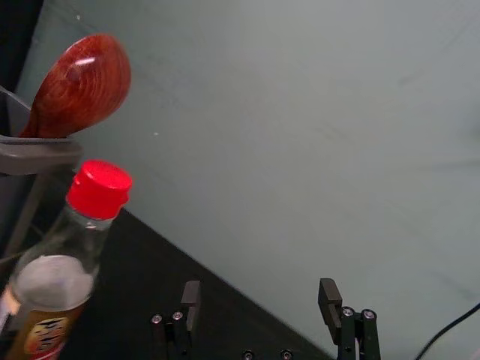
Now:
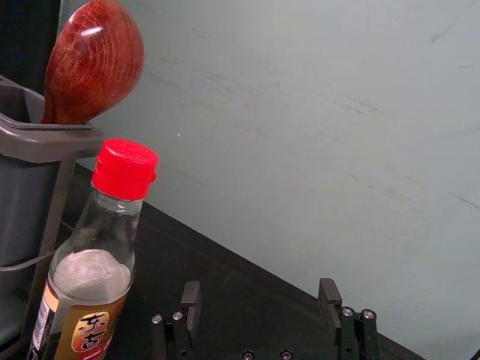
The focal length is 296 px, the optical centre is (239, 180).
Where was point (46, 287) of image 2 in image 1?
[7, 291]
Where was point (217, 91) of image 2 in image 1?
[199, 98]
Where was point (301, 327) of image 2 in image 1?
[249, 337]
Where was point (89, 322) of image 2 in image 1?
[47, 326]
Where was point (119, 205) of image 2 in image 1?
[90, 223]
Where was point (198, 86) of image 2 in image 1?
[181, 90]
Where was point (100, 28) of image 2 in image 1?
[93, 61]
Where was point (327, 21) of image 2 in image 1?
[311, 48]
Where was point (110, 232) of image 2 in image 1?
[79, 243]
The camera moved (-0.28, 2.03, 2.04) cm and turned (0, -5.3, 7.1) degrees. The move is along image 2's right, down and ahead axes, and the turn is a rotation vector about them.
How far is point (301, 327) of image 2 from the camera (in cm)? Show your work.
In image 1: (249, 337)
Lens distortion: small
With the camera's turn undone = (249, 337) rotated by (0, 5.3, -7.1) degrees = (296, 334)
Parallax in y = 334 − 327 = 7 px, too small to triangulate
Depth ≈ 35.2 cm
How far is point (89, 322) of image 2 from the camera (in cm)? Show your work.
In image 1: (47, 326)
Lens distortion: small
With the camera's turn undone = (47, 326) rotated by (0, 5.3, -7.1) degrees = (102, 339)
Parallax in y = 339 − 322 = 17 px
Pixels from centre = 339 − 180 = 159 px
Depth = (focal length × move down − pixels from centre × move ahead) ÷ parallax = (296 × 2.03 − 159 × 2.04) ÷ 17 = (600.88 − 324.36) ÷ 17 = 276.52 ÷ 17 = 16.3 cm
